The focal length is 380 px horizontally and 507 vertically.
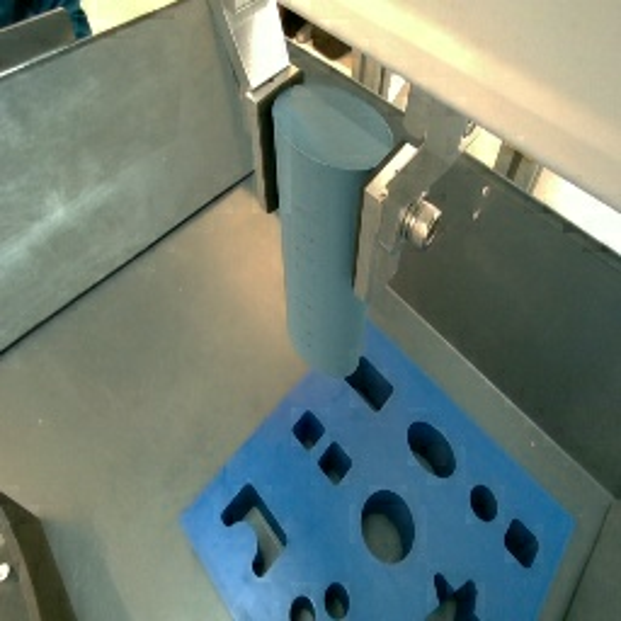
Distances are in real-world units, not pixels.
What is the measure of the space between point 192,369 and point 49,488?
0.161m

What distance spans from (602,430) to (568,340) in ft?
0.234

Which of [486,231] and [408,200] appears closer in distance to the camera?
[408,200]

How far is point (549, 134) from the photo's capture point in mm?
68

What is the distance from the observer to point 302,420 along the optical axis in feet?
1.168

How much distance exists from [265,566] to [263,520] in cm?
2.9

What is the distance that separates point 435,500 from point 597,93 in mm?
300

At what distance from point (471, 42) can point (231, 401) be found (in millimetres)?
379

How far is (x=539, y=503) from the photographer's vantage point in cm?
31.4

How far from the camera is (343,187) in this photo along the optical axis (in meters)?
0.115

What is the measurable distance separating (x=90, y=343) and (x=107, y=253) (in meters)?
0.099

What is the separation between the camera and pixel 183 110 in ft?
1.806

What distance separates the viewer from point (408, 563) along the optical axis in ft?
0.961

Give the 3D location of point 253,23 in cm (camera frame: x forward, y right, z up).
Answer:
(12.2, -1.6, 7.0)

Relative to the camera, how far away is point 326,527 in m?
0.306

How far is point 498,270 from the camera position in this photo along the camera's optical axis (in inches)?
15.26

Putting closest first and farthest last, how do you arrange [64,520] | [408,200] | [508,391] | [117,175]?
1. [408,200]
2. [64,520]
3. [508,391]
4. [117,175]

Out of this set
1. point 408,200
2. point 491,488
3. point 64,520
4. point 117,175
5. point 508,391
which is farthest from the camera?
point 117,175

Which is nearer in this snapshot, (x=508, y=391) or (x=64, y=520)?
(x=64, y=520)

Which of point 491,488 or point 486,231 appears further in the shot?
point 486,231

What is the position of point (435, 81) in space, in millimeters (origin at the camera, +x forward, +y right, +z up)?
(79, 28, 36)

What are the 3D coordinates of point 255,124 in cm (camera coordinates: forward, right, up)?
(12.7, -1.6, 4.7)

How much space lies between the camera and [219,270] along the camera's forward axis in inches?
19.98
